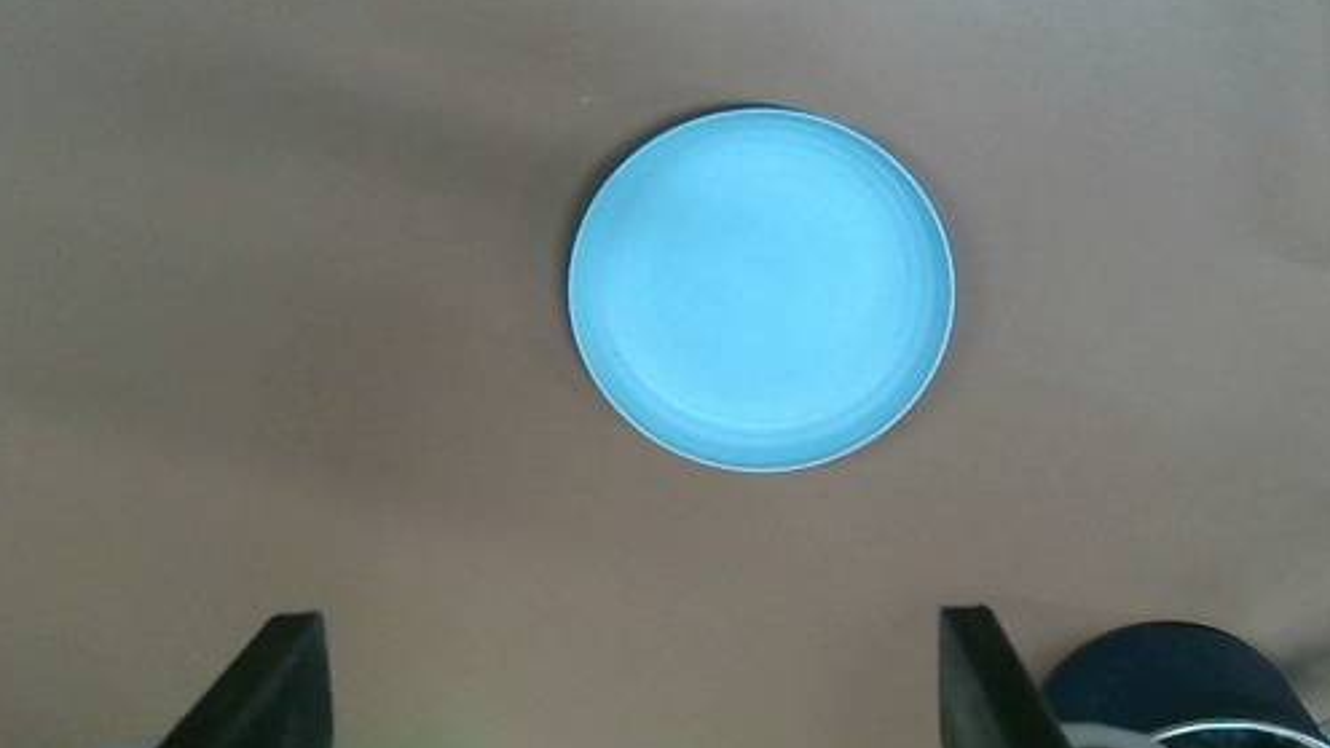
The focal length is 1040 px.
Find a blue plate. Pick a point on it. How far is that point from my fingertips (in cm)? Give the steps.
Where the fingertips would meet: pixel (637, 623), depth ≈ 16.4 cm
Blue plate: pixel (760, 290), depth ≈ 55.4 cm
Forward = object depth − fingertip depth = 55.4 − 16.4 = 39.0 cm
Right of the fingertips ≈ 4.0 cm
Down from the fingertips ≈ -3.6 cm
Straight-line distance = √(forward² + right² + down²) = √(39.0² + 4.0² + (-3.6)²) = 39.4 cm
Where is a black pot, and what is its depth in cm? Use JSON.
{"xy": [1175, 684], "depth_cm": 55.5}
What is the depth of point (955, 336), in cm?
56.0
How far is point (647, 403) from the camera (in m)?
0.57
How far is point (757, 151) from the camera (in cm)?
53.1
